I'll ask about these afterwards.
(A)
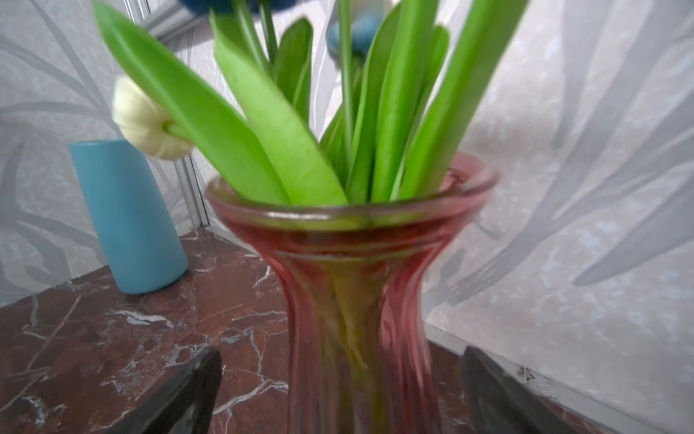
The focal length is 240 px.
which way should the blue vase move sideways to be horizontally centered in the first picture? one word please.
right
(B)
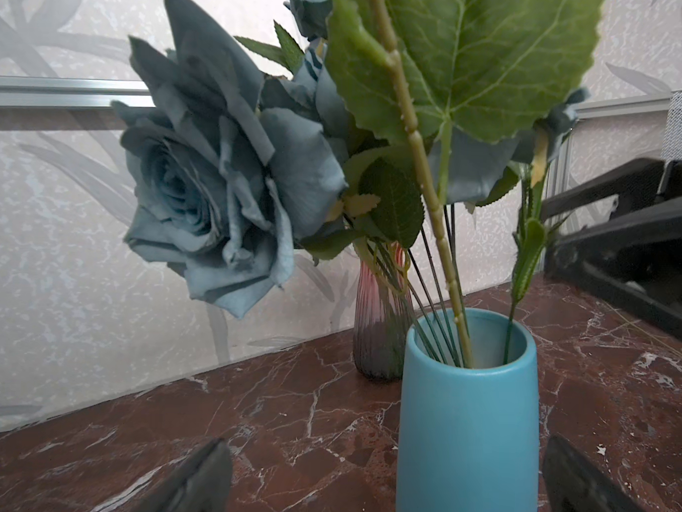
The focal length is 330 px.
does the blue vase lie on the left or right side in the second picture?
right
